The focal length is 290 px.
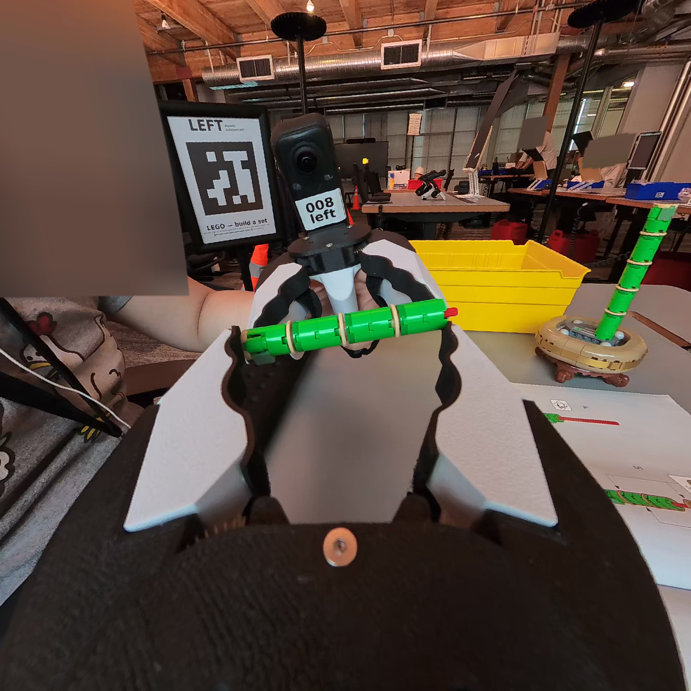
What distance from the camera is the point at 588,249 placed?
3178 mm

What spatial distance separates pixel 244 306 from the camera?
0.396m

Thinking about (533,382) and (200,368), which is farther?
(533,382)

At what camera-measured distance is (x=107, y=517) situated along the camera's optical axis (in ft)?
0.191

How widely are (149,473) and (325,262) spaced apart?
19.3 centimetres

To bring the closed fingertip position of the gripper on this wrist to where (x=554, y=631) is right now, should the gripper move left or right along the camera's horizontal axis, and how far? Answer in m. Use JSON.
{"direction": "right", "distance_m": 0.031}

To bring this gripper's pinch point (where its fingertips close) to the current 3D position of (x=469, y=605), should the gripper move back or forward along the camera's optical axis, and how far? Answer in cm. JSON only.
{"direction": "back", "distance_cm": 11.0}

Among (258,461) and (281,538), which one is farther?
(258,461)

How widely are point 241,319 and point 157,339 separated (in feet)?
0.407

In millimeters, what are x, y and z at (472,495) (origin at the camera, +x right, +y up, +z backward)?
(27, -32, -62)

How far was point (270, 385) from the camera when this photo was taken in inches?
12.37

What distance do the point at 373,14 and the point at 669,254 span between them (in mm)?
6005

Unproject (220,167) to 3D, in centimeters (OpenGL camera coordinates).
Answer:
(-29.9, 42.7, -69.4)

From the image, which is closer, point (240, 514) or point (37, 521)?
point (240, 514)

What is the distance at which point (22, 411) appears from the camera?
214mm

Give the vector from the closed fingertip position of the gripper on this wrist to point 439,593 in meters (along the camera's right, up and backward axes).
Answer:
(0.016, -0.051, 0.108)

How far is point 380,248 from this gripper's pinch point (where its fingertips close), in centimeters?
8.5

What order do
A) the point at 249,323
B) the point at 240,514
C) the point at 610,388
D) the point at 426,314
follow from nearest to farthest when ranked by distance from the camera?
the point at 240,514 → the point at 426,314 → the point at 249,323 → the point at 610,388

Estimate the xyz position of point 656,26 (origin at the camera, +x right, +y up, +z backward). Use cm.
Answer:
(447.3, 459.8, -417.3)

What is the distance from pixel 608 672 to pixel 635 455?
303mm

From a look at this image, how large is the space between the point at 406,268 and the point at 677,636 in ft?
0.790

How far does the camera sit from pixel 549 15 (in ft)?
14.969

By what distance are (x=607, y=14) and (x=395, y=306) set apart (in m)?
3.582

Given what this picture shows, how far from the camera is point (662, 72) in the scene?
189.60 inches

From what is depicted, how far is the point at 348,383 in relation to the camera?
0.352 metres

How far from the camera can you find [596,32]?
2.133 meters

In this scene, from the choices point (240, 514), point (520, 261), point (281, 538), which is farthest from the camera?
point (520, 261)
